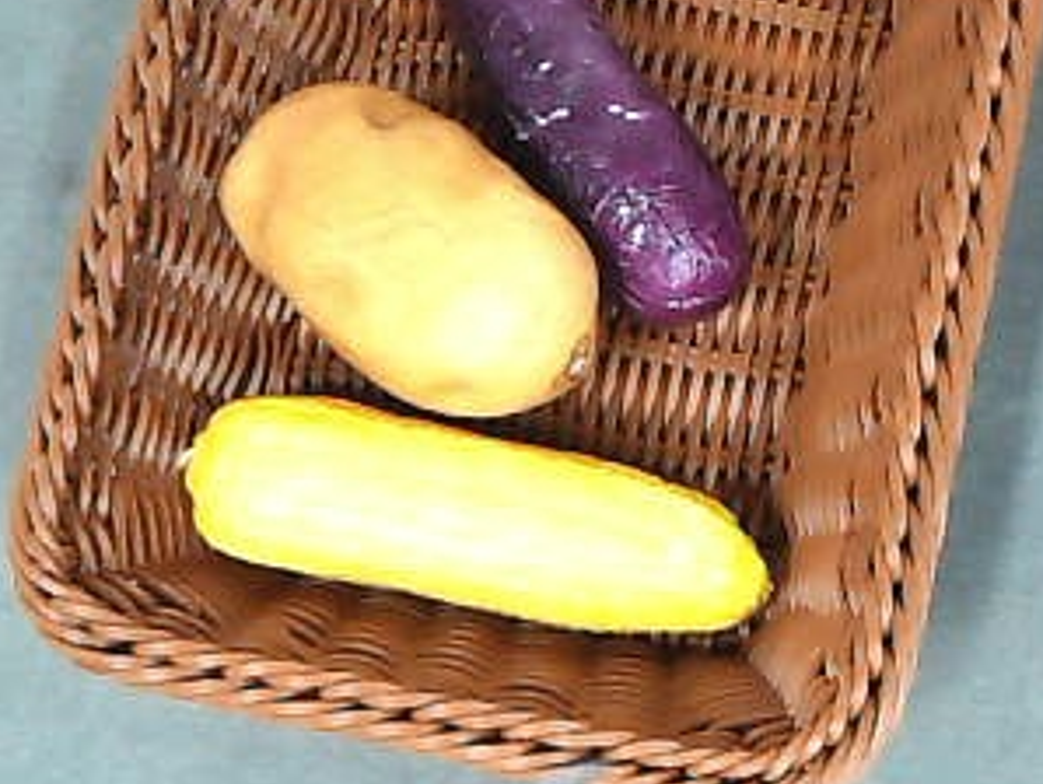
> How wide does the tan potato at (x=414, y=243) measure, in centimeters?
5.3 centimeters.
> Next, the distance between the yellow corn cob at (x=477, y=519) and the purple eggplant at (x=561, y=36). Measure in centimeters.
10.9 centimeters.
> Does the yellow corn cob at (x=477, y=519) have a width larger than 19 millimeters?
Yes.
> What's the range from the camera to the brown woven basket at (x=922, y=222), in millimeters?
334 millimeters.
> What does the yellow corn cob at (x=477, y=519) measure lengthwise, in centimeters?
13.2 centimeters.
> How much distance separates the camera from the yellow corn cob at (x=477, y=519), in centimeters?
33.9 centimeters.
